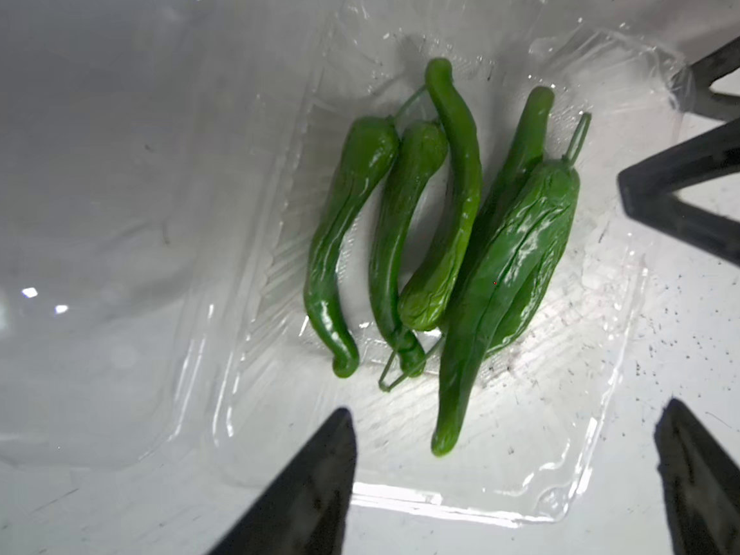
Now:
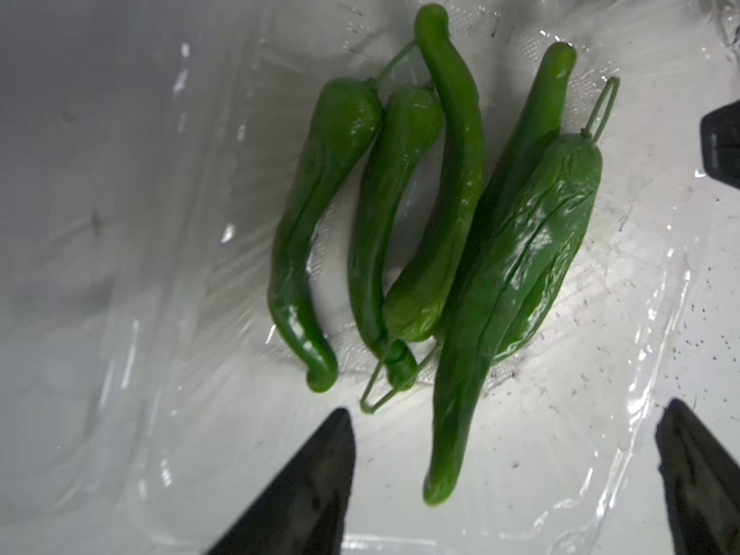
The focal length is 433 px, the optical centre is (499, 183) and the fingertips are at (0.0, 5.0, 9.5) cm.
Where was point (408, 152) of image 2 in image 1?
[419, 175]
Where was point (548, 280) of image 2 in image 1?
[536, 281]
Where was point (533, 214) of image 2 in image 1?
[521, 224]
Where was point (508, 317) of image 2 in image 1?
[501, 310]
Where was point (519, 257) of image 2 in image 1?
[510, 260]
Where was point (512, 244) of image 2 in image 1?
[504, 249]
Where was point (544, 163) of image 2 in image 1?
[530, 182]
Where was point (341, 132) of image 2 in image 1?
[365, 159]
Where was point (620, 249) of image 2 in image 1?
[600, 258]
